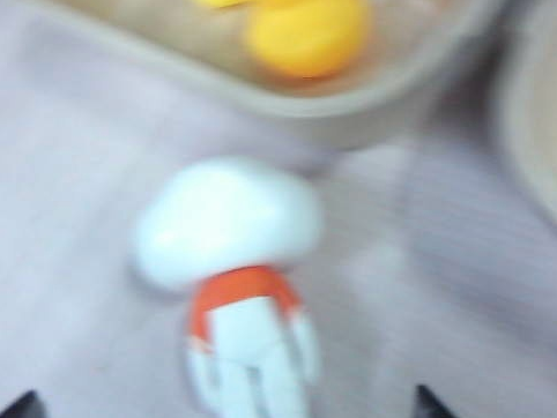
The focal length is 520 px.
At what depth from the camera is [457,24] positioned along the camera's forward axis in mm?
143

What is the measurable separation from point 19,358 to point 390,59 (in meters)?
0.17

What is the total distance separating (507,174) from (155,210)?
0.12 m

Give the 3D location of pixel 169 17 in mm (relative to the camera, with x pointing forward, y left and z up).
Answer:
(242, 51, 89)

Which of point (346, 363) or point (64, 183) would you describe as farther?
point (64, 183)

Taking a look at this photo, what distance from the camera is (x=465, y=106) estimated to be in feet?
0.62

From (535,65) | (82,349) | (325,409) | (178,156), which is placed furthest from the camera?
(178,156)

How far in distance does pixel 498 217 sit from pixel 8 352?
17.2cm

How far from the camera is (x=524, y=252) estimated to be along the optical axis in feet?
0.53

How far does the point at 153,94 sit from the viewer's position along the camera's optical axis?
227 mm

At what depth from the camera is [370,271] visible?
16.9 cm

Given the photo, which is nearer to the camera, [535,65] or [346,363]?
[535,65]

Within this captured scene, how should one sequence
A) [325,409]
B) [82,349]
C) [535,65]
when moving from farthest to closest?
1. [82,349]
2. [325,409]
3. [535,65]

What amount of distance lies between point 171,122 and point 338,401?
0.13m

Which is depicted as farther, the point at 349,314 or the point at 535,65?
the point at 349,314

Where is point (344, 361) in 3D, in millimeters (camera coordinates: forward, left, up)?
(159, -20, -46)

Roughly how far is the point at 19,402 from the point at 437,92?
165 millimetres

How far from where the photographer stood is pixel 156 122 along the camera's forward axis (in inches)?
8.64

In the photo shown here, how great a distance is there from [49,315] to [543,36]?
0.591 ft

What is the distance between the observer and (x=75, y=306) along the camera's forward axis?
0.620ft

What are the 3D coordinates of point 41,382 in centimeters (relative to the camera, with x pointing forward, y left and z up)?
(17.9, 7.9, -5.8)

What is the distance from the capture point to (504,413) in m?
0.14

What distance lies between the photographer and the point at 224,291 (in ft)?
0.50
